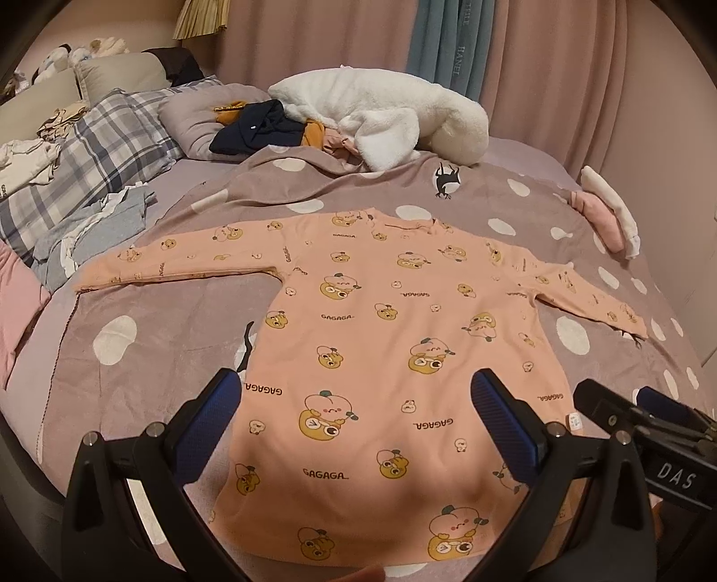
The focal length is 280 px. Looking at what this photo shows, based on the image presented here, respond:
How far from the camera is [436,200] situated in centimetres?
54.7

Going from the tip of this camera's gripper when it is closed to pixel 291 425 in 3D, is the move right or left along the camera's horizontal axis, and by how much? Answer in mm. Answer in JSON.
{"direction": "left", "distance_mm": 51}

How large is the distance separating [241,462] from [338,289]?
21.0 cm

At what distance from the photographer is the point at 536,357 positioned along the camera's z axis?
262 millimetres

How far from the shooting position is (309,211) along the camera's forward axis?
1.467 feet

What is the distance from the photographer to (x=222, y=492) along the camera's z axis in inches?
5.52

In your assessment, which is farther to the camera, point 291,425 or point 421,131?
point 421,131

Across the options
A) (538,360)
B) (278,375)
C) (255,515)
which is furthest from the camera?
(538,360)

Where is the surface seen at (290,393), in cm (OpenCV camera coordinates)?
(-5.7, 8.1, 20.9)

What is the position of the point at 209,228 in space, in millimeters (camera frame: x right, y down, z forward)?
(-230, -99, 370)

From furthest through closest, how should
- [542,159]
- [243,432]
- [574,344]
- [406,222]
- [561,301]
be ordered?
[542,159] → [406,222] → [561,301] → [574,344] → [243,432]

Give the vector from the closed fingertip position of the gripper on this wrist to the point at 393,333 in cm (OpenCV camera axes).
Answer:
(3.4, 0.5, 14.3)

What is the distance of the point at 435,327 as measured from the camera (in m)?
0.28

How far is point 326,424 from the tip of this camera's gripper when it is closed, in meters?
0.10

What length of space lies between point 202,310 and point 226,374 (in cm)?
20.4

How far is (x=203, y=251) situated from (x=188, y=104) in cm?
62.3

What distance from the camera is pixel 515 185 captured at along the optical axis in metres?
0.57

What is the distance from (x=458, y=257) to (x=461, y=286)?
75mm

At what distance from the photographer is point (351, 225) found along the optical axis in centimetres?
42.4

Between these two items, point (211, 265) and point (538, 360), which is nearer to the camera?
point (538, 360)

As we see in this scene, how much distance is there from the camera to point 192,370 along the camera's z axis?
0.21 m

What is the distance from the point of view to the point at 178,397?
0.19 metres

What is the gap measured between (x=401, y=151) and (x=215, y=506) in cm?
63.7

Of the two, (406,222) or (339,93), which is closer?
(406,222)

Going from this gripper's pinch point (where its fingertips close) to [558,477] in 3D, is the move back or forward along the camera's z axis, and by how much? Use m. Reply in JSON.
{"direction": "back", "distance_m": 0.087}

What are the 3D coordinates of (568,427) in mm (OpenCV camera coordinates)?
(215, 138, 197)

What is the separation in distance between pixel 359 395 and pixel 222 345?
13.7 cm
